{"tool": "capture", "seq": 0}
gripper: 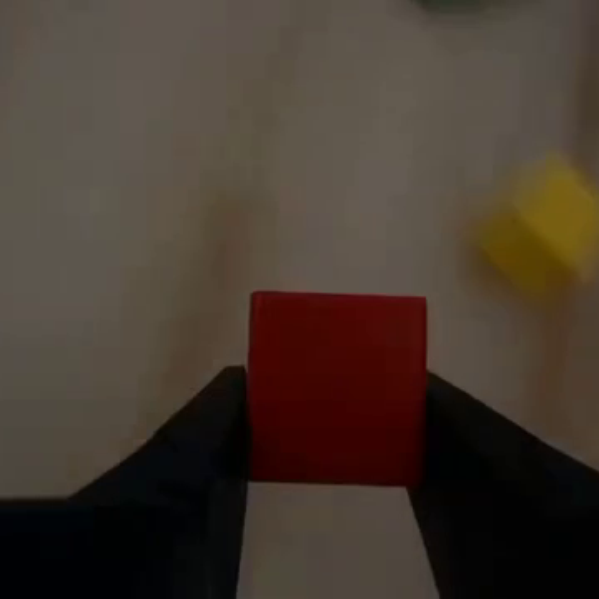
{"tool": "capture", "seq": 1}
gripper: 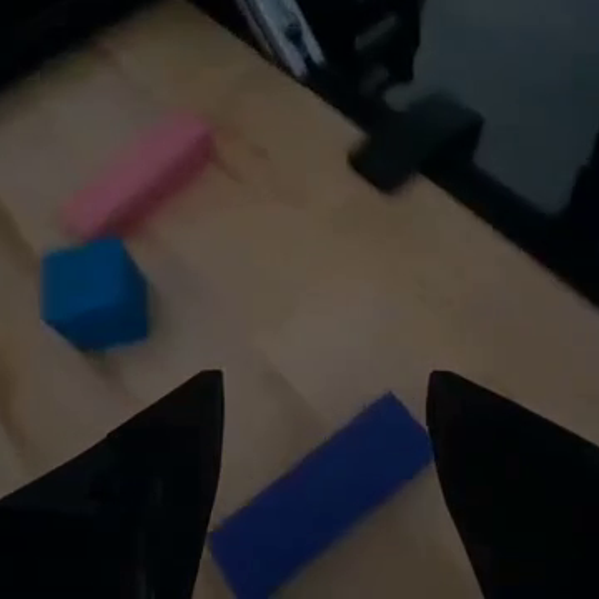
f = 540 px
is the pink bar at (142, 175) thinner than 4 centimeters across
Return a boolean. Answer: true
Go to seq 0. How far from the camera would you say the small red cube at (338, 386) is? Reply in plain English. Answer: I'd estimate 8.6 centimeters.
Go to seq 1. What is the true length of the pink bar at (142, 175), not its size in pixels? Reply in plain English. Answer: around 7.8 centimeters
